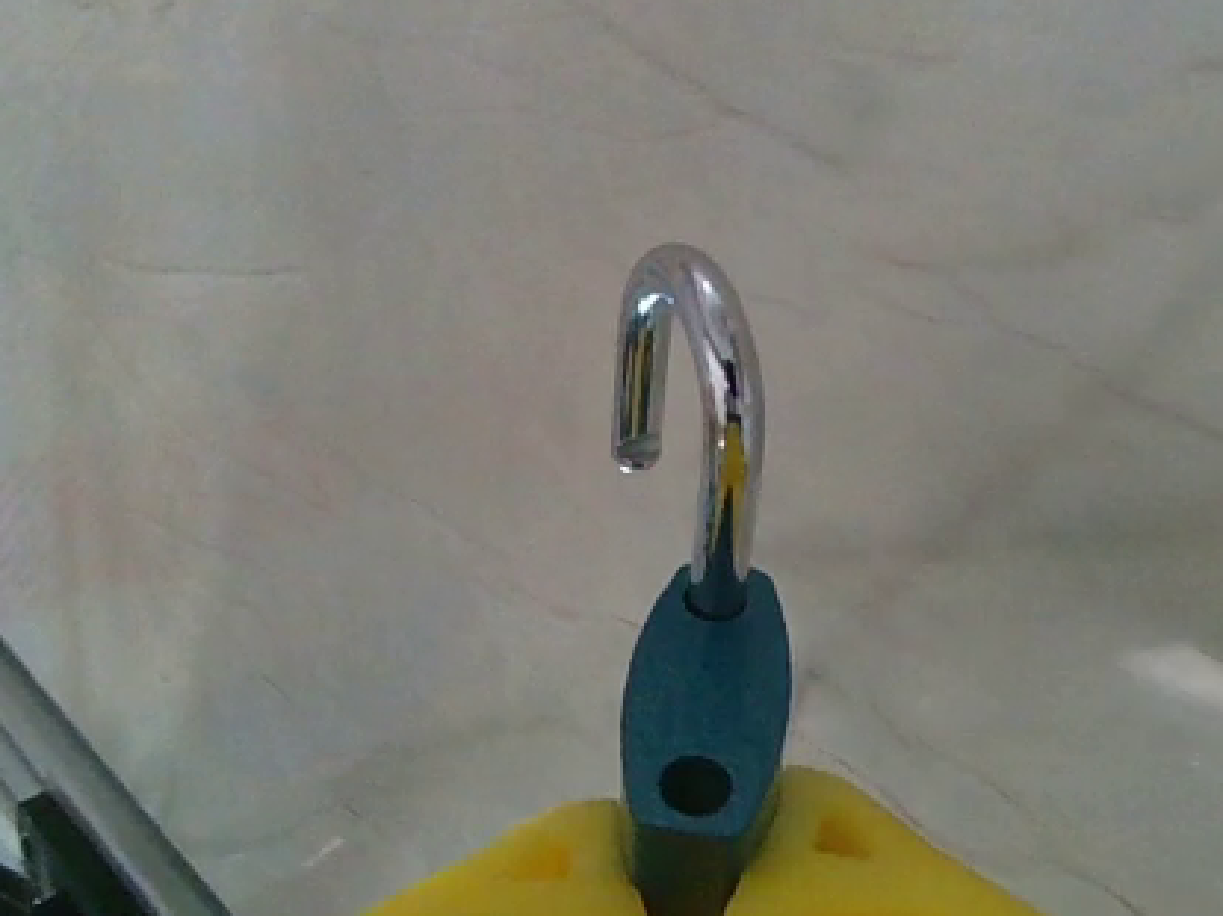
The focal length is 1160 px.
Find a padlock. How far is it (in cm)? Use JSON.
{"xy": [710, 675], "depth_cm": 8.1}
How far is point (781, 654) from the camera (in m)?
0.083
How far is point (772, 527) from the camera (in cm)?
13.8
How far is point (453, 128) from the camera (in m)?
0.162
